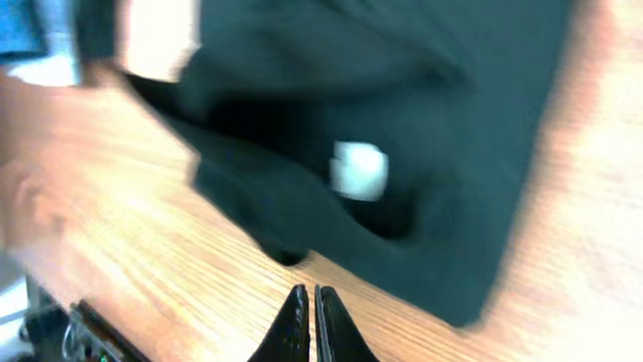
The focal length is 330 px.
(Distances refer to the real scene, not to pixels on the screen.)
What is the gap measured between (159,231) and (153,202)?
0.035 metres

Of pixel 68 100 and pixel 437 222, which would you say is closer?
pixel 437 222

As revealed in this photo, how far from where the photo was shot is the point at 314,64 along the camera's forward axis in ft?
0.701

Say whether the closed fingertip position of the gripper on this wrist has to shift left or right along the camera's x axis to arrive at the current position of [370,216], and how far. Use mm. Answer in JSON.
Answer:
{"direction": "right", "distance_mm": 35}

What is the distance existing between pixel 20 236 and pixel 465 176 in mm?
851

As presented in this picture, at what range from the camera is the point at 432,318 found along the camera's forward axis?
215 millimetres

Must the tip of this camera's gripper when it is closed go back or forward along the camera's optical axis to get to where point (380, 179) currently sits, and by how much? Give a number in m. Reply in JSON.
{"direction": "forward", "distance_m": 0.118}

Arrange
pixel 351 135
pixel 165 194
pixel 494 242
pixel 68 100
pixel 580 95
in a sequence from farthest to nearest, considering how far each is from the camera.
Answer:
1. pixel 68 100
2. pixel 165 194
3. pixel 351 135
4. pixel 494 242
5. pixel 580 95

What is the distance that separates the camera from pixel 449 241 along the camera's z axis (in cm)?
19.5

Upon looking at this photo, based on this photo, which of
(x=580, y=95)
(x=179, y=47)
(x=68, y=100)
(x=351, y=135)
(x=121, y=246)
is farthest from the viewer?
(x=68, y=100)

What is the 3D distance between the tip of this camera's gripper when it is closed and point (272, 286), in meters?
0.209

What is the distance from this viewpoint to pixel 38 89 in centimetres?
52.8

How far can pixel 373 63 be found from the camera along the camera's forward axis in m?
0.199

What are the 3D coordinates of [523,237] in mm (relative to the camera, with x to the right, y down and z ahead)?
(115, 32, 181)

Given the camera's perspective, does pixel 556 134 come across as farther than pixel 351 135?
No

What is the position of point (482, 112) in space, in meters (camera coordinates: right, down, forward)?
(0.090, -0.037, 0.177)

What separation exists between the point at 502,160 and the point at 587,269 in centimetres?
7.0

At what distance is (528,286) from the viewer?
0.182m

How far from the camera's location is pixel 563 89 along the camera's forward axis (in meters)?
0.164

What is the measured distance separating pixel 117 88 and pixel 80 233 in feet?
0.830

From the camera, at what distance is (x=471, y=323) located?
199mm

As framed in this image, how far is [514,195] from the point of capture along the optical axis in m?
0.177

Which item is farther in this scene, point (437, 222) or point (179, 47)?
point (179, 47)

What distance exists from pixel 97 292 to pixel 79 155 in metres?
0.208

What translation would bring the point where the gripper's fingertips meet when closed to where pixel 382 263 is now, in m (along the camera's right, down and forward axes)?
(0.042, 0.020, 0.118)

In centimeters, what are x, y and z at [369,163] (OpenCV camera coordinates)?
(3.4, -1.1, 21.6)

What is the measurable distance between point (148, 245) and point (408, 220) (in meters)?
0.332
